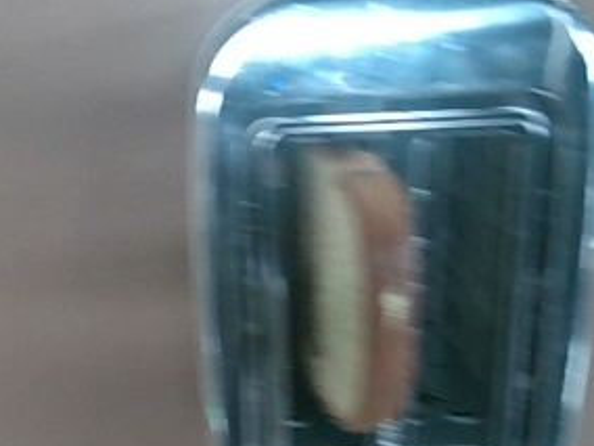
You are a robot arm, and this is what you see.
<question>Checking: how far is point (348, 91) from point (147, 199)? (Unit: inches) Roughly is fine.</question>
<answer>Roughly 9 in in a straight line.</answer>
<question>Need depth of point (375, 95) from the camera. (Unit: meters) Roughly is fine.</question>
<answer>Roughly 0.31 m.</answer>
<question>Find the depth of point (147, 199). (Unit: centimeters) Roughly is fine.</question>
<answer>I'd estimate 50 cm.</answer>
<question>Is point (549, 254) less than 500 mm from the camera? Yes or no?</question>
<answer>yes</answer>
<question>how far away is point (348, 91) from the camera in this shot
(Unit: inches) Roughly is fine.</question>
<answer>I'd say 12 in.</answer>
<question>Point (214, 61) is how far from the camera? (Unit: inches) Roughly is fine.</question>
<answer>Point (214, 61) sits about 12 in away.</answer>
